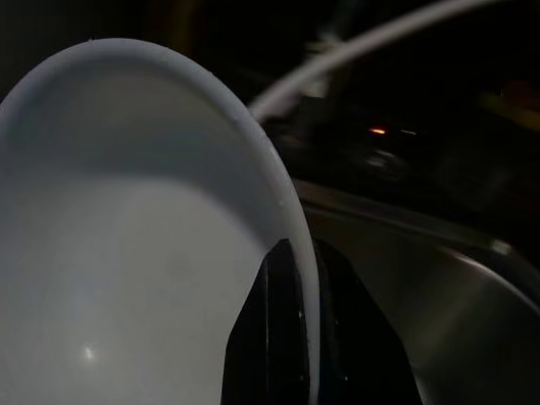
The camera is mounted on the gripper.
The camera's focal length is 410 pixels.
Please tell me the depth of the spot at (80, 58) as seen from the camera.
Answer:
Somewhere near 10.1 cm.
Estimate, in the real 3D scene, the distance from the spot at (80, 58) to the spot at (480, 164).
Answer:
That's roughly 45.5 cm.
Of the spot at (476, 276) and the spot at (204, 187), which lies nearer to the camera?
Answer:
The nearer one is the spot at (204, 187).
